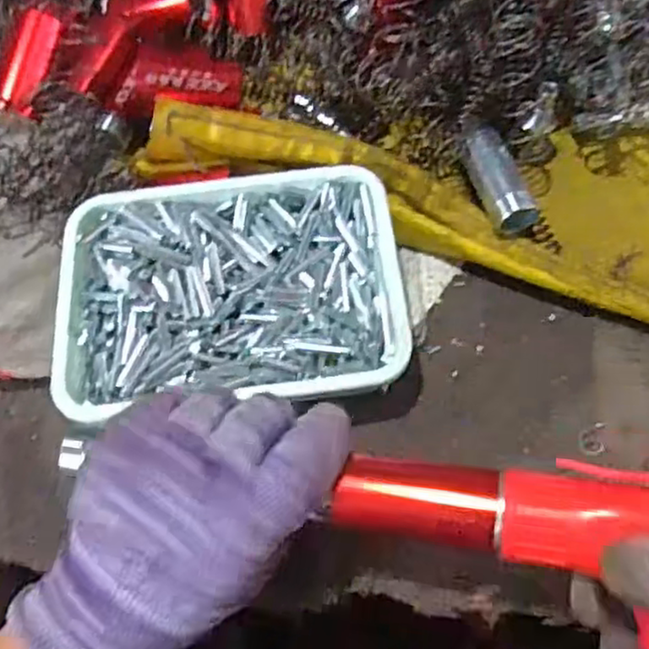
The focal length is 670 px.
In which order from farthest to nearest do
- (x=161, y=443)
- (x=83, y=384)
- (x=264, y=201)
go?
(x=264, y=201) > (x=83, y=384) > (x=161, y=443)

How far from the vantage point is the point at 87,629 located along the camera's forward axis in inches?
10.19

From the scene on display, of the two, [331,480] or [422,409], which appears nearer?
[331,480]

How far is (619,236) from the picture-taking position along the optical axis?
0.389m

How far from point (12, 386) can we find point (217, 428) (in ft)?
0.539

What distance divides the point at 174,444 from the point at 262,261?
14.3cm

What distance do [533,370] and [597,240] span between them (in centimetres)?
9.2

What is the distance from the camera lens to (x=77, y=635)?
10.17 inches

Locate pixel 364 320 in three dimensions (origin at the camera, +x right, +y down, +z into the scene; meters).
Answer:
(0.021, -0.003, 0.346)

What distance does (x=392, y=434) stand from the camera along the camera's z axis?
1.127ft

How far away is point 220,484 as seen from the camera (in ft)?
0.812

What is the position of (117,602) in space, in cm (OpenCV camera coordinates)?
(-7.5, 10.0, 25.7)

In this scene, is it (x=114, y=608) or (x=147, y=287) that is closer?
(x=114, y=608)

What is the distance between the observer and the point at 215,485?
247 mm

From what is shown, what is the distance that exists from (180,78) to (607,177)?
265 mm

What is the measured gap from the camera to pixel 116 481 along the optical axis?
0.253 meters

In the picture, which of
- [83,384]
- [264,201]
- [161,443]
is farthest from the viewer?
[264,201]

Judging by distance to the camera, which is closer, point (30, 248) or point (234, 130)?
point (234, 130)

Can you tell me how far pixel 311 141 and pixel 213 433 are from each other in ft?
0.600

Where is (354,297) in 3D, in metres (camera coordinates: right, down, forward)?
(0.016, -0.015, 0.354)

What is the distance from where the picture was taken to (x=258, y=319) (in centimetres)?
36.5

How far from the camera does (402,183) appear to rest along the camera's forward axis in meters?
0.380

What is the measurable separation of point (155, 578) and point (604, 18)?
1.216 ft
